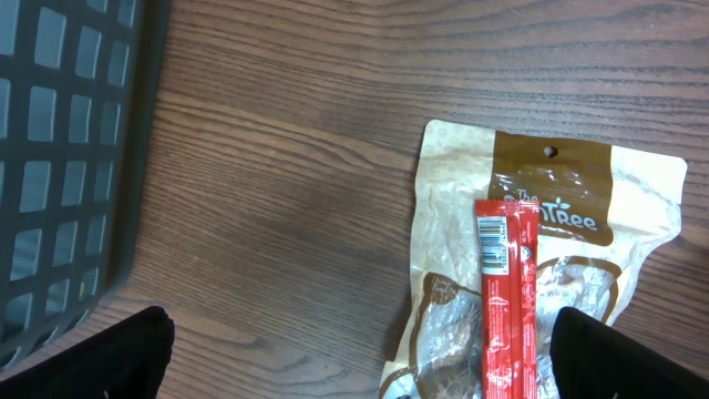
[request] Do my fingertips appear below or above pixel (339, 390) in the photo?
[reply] Above
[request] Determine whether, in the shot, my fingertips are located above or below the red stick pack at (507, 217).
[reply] Below
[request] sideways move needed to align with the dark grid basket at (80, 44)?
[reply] 5.6 inches to the left
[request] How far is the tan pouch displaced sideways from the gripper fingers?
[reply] 5.9 inches to the right
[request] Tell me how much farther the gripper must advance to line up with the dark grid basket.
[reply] Roughly 5.2 inches
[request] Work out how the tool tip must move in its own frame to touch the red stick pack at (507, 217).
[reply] 3.4 inches to the right / 1.0 inches down / 4.2 inches forward
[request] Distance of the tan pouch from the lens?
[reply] Roughly 8.3 inches
